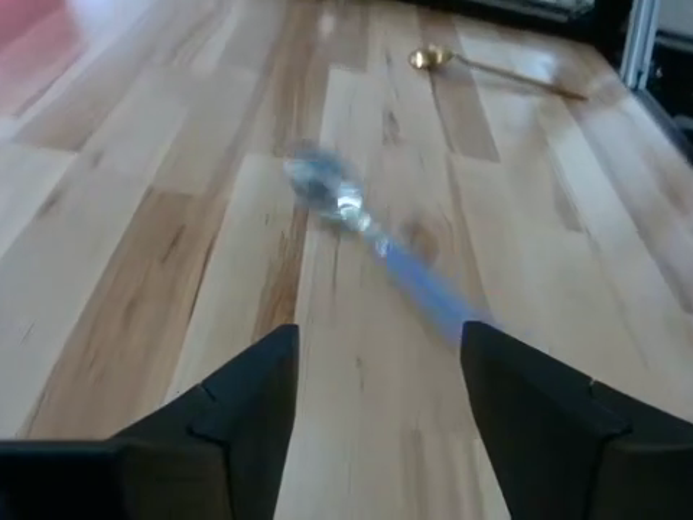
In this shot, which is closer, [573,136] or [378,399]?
[378,399]

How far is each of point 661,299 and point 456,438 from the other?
6.65 inches

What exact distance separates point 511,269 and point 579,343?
5.2 centimetres

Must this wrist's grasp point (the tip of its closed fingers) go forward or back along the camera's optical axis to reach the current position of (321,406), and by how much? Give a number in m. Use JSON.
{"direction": "forward", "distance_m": 0.077}

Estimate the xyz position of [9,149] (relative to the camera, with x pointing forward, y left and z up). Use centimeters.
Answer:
(25.3, 18.4, 6.0)

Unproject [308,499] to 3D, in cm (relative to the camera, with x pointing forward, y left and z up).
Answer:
(16.1, 1.3, -8.3)

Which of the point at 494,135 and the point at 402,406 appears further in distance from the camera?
the point at 494,135

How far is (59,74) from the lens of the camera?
0.312 m

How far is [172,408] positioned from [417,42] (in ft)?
1.568

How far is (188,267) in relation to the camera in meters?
0.220

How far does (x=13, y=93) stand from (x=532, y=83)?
0.426 metres

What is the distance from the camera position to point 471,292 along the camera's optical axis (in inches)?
9.66

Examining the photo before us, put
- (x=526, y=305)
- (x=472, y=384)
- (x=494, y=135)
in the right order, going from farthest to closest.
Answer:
(x=494, y=135), (x=526, y=305), (x=472, y=384)

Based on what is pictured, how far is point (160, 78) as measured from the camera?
13.06 inches

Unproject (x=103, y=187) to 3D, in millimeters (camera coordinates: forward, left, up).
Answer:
(247, 129, 39)

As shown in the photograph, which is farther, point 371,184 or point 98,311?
point 371,184

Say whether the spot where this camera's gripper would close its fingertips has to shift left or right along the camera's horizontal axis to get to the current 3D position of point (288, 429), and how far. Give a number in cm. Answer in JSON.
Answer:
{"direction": "left", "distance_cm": 2.1}

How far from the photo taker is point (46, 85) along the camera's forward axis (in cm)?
30.0

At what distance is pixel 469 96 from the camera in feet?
1.337

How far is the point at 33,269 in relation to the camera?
0.203m

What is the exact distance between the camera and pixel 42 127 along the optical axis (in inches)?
10.65

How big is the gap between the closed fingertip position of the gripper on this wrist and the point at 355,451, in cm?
8.5

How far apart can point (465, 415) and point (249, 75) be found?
0.290 m

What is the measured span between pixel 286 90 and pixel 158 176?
137 millimetres

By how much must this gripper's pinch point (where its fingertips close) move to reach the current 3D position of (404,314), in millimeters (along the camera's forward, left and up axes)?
(117, -19, -6)

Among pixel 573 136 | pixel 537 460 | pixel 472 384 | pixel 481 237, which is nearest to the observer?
pixel 537 460

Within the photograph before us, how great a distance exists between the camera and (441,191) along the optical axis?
0.302m
